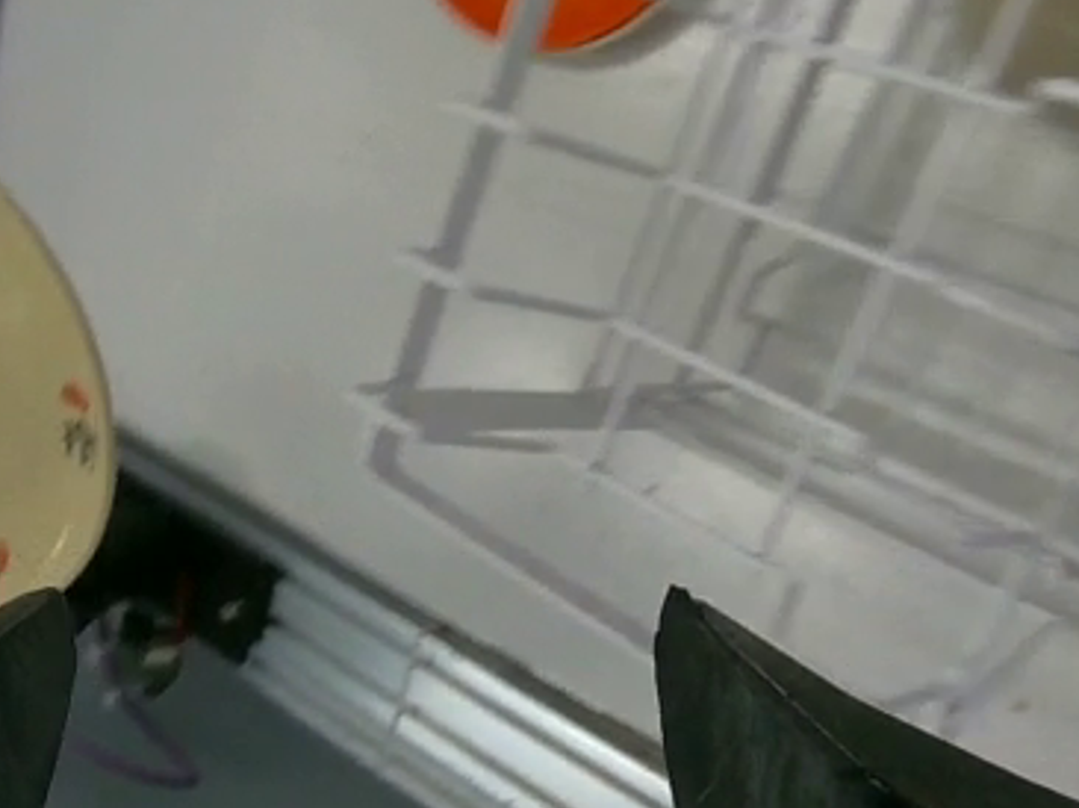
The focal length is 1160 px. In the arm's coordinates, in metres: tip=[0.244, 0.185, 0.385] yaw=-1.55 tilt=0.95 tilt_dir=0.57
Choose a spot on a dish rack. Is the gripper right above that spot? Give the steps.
Dish rack: at (703, 405)
Going straight down, the gripper lands at: (972, 437)
Gap right in the image ~ -0.110 m
Gap up in the image ~ 0.010 m
Image right, in the arm's axes = (cos(yaw), sin(yaw)) = (cos(-1.55), sin(-1.55)) = (0.021, -1.000)
Image up, in the arm's axes = (-sin(yaw), cos(yaw)) = (1.000, 0.021)
Move = gap right * image right + gap up * image up = -0.110 * (0.021, -1.000) + 0.010 * (1.000, 0.021) = (0.008, 0.110) m
Goal = tip + move = (0.244, 0.185) + (0.008, 0.110) = (0.252, 0.295) m
Distance to move = sqrt(0.008**2 + 0.110**2) = 0.110 m
Lined up (within 0.02 m)? 0.110 >= 0.02, so no
